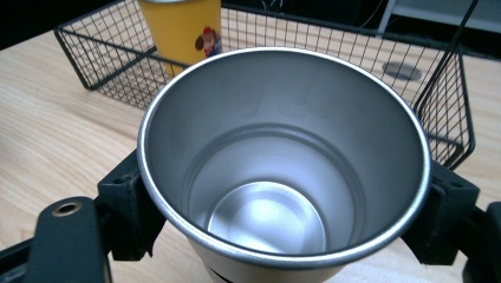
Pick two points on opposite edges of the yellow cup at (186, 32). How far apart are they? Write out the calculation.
Physical size ≈ 6.5 cm
Endpoints: (151, 32), (220, 32)
Apparent size = 220 - 151 = 69 px
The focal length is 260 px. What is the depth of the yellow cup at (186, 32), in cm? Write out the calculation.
Depth = focal length * physical size / apparent size = 260 * 6.5 / 69 = 24.5 cm
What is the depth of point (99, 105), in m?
0.300
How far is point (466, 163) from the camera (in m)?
0.235
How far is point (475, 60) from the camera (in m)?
0.360
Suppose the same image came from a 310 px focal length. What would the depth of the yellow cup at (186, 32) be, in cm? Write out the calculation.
Depth = focal length * physical size / apparent size = 310 * 6.5 / 69 = 29.2 cm
